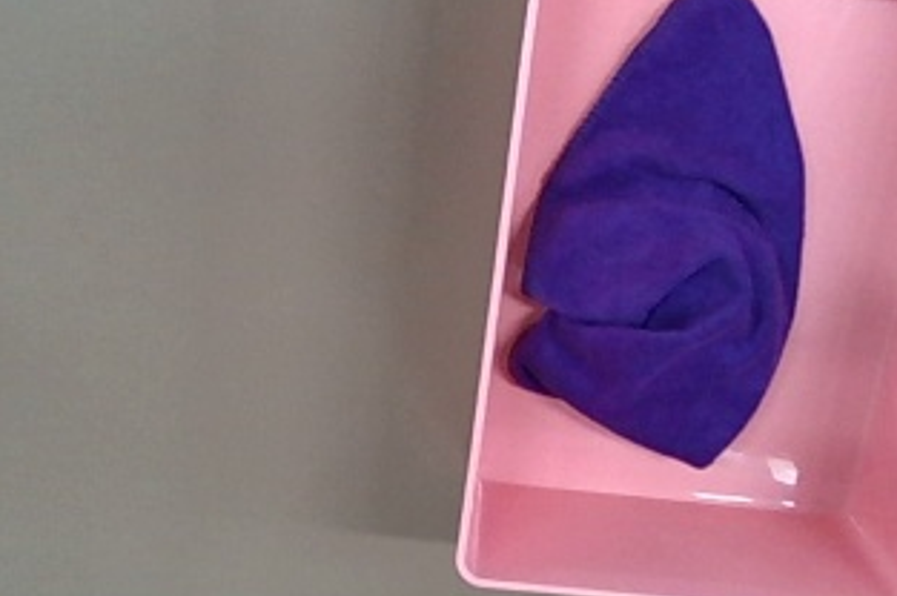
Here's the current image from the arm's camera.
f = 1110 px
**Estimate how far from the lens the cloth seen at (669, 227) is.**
56.0 cm

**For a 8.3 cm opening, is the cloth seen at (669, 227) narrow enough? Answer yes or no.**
No

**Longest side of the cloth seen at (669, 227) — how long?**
22.6 cm

